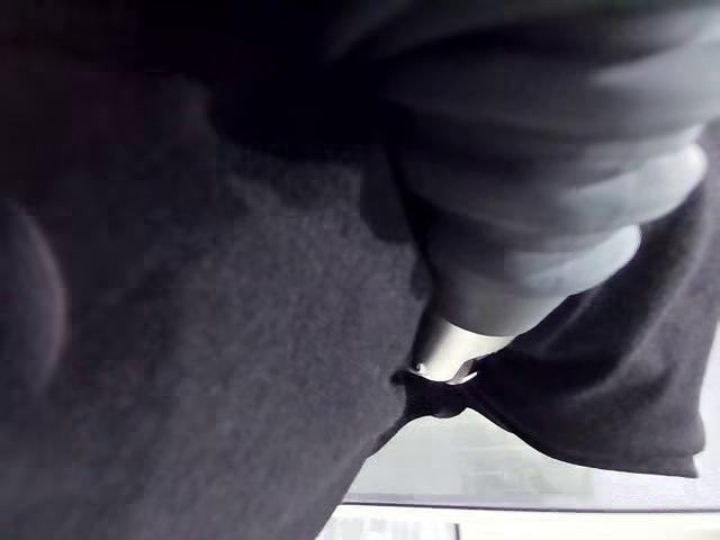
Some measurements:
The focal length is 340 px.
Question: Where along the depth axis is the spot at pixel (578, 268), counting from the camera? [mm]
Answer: It's 71 mm away.

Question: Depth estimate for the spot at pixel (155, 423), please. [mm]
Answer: About 61 mm.

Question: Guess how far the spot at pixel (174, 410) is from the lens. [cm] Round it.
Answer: 6 cm or so.

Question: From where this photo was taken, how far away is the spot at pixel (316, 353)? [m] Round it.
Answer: It's about 0.08 m away.

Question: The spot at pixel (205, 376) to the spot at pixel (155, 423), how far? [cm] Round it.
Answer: The distance is about 1 cm.

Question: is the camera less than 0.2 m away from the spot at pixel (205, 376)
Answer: yes

